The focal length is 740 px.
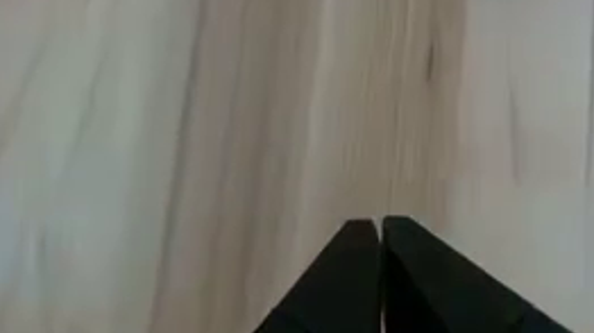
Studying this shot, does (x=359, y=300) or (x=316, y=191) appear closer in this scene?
(x=359, y=300)

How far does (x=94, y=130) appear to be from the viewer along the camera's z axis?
183 mm

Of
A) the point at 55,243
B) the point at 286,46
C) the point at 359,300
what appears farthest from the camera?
the point at 286,46

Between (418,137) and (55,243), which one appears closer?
(55,243)

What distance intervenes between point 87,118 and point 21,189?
0.023 meters

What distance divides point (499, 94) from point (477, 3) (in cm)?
2.8

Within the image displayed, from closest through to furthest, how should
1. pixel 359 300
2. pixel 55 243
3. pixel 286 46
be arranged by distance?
pixel 359 300
pixel 55 243
pixel 286 46

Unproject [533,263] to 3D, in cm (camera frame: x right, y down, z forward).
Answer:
(6.8, 2.8, 21.0)

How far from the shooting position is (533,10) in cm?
22.1

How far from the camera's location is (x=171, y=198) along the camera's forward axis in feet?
0.610

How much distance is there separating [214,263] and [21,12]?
0.079 metres

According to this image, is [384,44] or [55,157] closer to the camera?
[55,157]

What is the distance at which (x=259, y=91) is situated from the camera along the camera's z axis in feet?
0.641

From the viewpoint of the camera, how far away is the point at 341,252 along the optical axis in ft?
0.303

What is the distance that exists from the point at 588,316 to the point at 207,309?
4.34 inches

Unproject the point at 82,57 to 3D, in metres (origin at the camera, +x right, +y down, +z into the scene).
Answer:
(-0.054, -0.028, 0.184)

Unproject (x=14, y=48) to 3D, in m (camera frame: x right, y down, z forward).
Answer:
(-0.070, -0.029, 0.180)

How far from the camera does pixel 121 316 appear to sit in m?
0.180

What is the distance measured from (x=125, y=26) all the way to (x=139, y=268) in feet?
0.202

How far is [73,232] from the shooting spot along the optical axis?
0.179 meters

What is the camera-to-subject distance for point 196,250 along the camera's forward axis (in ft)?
0.611

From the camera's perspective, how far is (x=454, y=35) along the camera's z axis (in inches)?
8.39
